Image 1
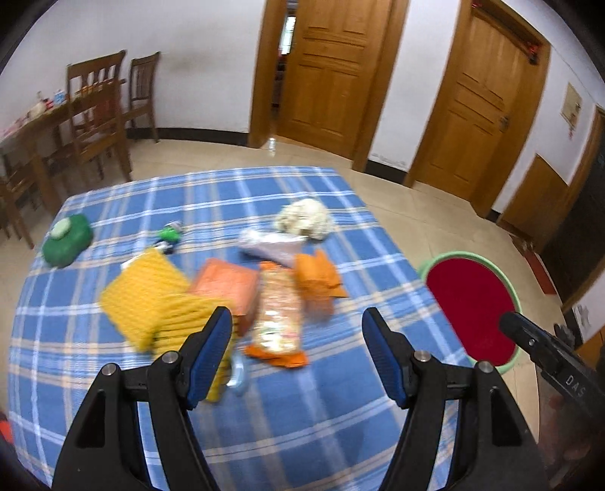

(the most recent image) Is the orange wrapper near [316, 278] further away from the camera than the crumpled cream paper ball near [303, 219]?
no
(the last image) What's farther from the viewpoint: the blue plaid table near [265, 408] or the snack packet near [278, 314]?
Given the blue plaid table near [265, 408] and the snack packet near [278, 314], the farther one from the lens is the snack packet.
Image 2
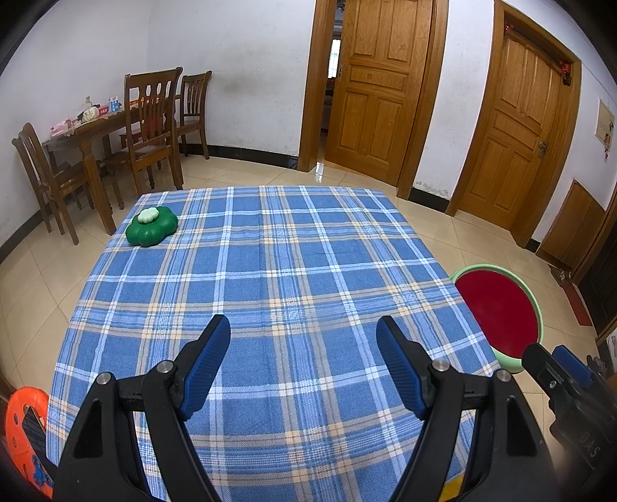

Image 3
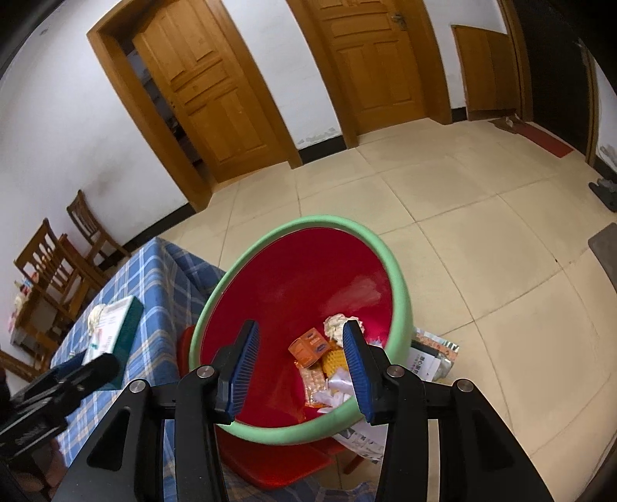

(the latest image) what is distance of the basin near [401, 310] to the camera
In camera coordinates, the basin near [401, 310] has a depth of 6.7 inches.
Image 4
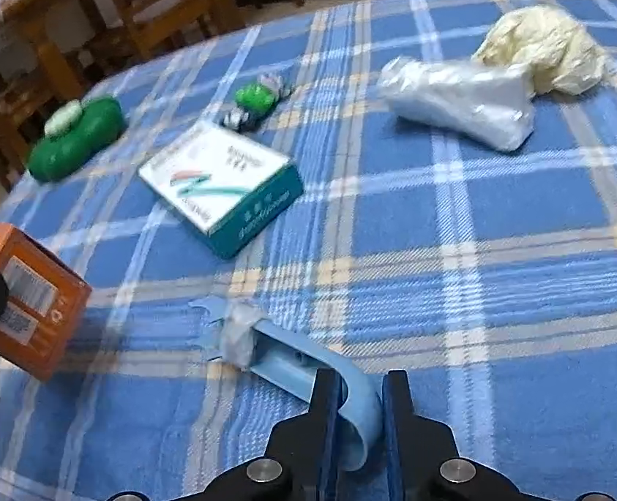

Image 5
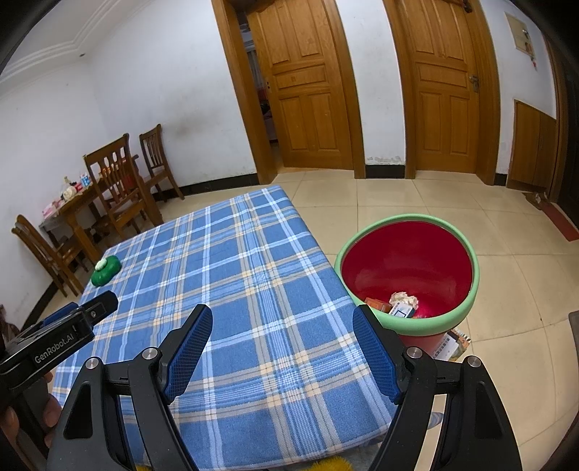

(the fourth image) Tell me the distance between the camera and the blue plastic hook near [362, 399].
The camera sees the blue plastic hook near [362, 399] at a depth of 4.6 inches.
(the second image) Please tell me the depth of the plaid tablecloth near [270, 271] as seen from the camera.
The z-distance from the camera to the plaid tablecloth near [270, 271] is 12.1 inches.
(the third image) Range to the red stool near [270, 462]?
The distance from the camera to the red stool near [270, 462] is 7.7 inches.
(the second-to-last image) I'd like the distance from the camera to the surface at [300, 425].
The estimated depth of the surface at [300, 425] from the camera is 3.7 inches.
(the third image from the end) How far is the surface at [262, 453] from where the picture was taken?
The surface at [262, 453] appears at a camera distance of 8.2 inches.
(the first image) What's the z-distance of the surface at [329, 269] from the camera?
From where the picture was taken, the surface at [329, 269] is about 9.2 inches away.
